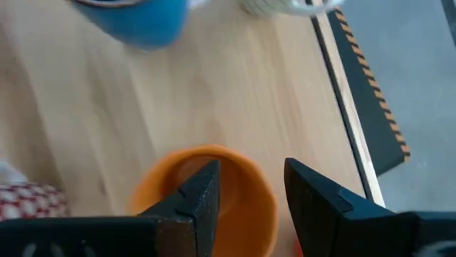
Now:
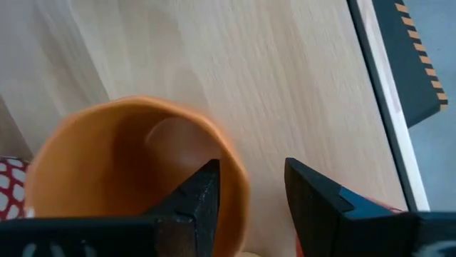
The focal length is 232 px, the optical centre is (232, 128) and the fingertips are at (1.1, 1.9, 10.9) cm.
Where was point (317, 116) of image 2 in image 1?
[309, 160]
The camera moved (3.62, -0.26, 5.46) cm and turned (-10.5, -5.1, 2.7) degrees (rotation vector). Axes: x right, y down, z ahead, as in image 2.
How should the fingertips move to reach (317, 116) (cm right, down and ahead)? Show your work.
In image 1: (309, 160)
Lens distortion: small
Without the rotation = (309, 160) rotated by (10.5, 5.1, -2.7) degrees = (333, 113)
Parallax in x = 333 - 317 = 16 px
Pixels from centre = 333 - 232 = 101 px
Depth = (focal length × move right - pixels from centre × move ahead) / parallax = (232 × 3.62 - 101 × 5.46) / 16 = (839.84 - 551.46) / 16 = 288.38 / 16 = 18.0 cm
Right of the camera = (x - centre x) × depth / focal length = (317 - 232) × 18.0 / 232 = 6.6 cm
Down from the camera = (y - centre y) × depth / focal length = (116 - 128) × 18.0 / 232 = -0.9 cm
Offset = (right, down, depth) - fingertips = (6.6, -0.9, 18.0) - (1.1, 1.9, 10.9) = (5.5, -2.8, 7.1) cm
Between the fingers? no
